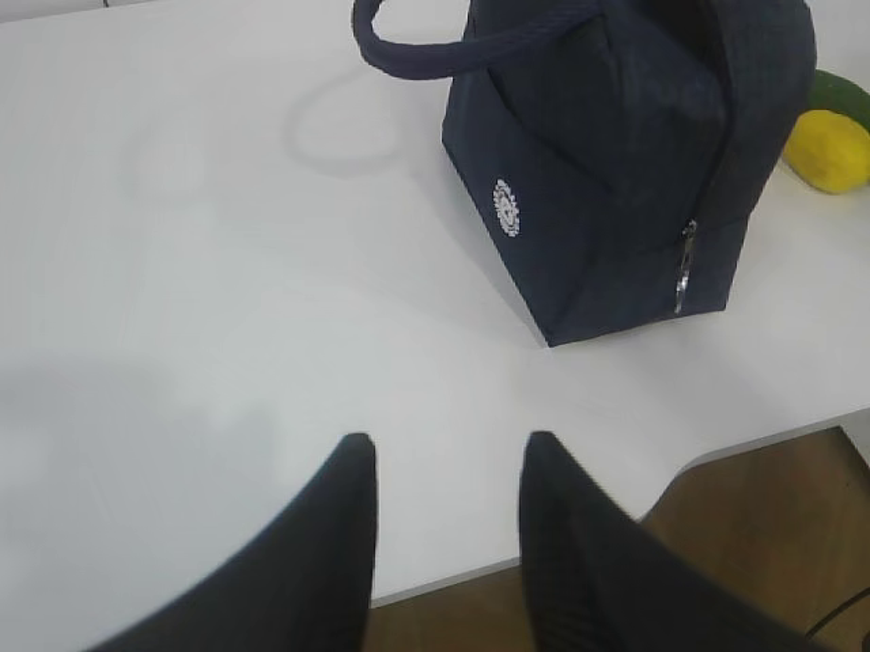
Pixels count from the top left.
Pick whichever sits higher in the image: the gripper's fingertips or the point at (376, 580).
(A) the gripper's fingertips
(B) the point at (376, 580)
(A) the gripper's fingertips

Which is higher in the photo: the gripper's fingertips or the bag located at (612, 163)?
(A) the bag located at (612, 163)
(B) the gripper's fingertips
(A) the bag located at (612, 163)

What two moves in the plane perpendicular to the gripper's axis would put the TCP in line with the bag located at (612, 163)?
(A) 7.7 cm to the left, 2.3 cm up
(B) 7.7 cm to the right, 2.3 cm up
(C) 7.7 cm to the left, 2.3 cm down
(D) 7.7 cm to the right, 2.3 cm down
(B) 7.7 cm to the right, 2.3 cm up

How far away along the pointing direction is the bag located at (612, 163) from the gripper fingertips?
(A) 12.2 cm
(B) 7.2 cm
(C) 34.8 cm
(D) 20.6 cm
(D) 20.6 cm

